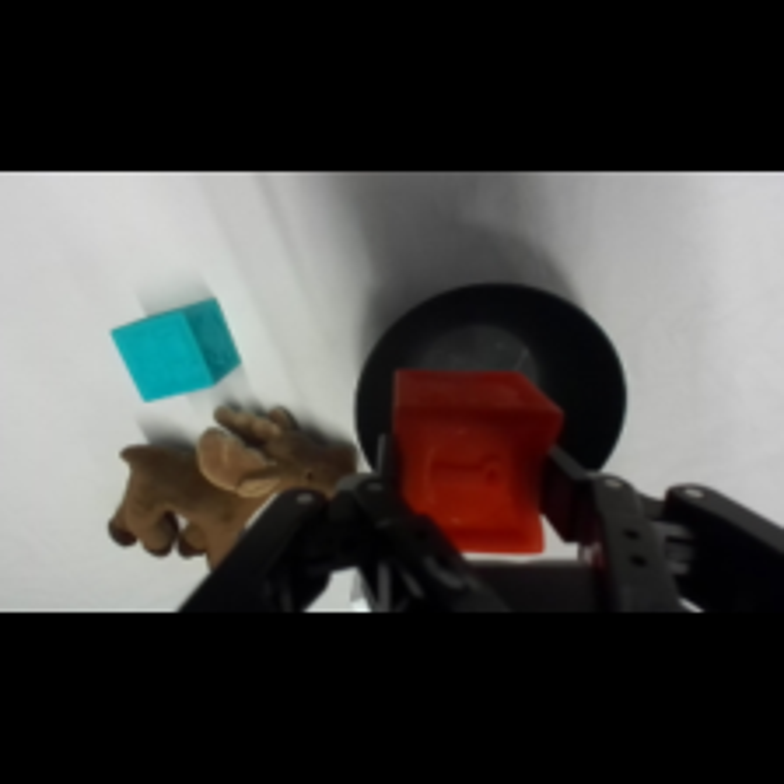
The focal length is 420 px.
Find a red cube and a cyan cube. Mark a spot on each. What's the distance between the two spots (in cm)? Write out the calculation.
Red cube: pixel (467, 456), depth ~ 14.1 cm
Cyan cube: pixel (176, 348), depth ~ 28.8 cm
Offset across the image ~ 18.0 cm
Depth offset = 28.8 - 14.1 = 14.7 cm
Total distance = sqrt(offset across the image**2 + depth offset**2) = sqrt(18.0**2 + 14.7**2) = 23.2 cm
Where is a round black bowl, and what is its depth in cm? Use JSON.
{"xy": [568, 358], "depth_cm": 29.5}
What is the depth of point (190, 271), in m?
0.319
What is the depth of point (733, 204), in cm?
27.9
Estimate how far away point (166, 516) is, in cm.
37.5
